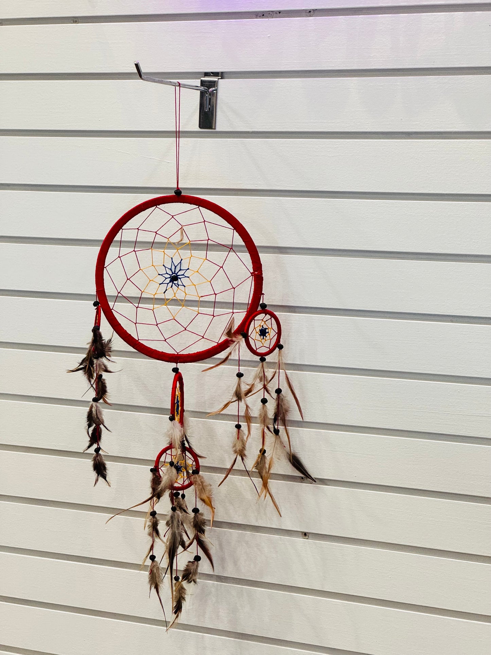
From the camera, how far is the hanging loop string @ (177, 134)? Its depth is about 107.3 cm.
